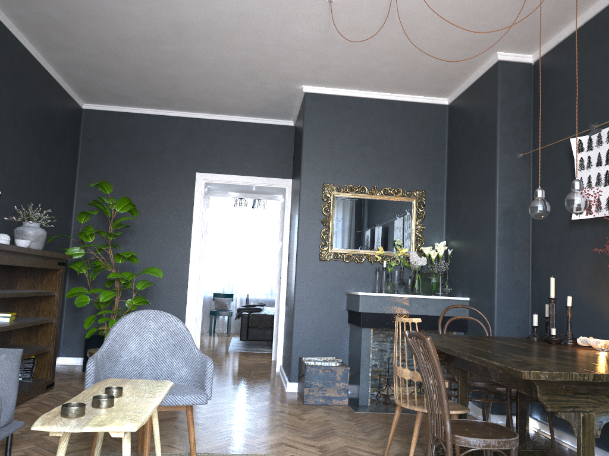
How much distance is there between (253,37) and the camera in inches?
169

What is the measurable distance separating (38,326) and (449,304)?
3.59 meters

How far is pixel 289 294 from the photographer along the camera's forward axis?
571 cm

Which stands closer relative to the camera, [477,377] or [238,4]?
[477,377]

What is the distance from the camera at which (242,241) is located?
423 inches

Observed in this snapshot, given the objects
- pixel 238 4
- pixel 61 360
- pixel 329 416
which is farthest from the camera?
pixel 61 360

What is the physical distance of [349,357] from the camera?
5.04 metres

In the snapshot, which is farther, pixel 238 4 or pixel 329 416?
pixel 329 416

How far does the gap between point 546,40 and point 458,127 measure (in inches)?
47.3

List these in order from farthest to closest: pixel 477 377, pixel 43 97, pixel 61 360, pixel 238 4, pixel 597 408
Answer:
1. pixel 61 360
2. pixel 43 97
3. pixel 238 4
4. pixel 477 377
5. pixel 597 408

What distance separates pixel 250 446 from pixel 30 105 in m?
3.60

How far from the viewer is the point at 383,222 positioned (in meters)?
5.25

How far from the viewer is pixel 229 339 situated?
30.7 ft

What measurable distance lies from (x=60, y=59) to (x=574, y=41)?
14.4ft

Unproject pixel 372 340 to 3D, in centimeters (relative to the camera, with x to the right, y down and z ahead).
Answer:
(59, 91, 461)

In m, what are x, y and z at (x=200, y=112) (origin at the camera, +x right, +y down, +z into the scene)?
(-1.24, -1.48, 6.27)

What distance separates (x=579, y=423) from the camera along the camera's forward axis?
2.10m

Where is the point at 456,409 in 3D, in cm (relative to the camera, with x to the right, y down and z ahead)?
(82, 93, 284)

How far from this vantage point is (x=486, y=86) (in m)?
4.58

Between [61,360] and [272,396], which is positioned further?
[61,360]

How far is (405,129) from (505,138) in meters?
1.27

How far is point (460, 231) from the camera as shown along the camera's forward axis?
4964mm

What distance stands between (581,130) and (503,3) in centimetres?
103
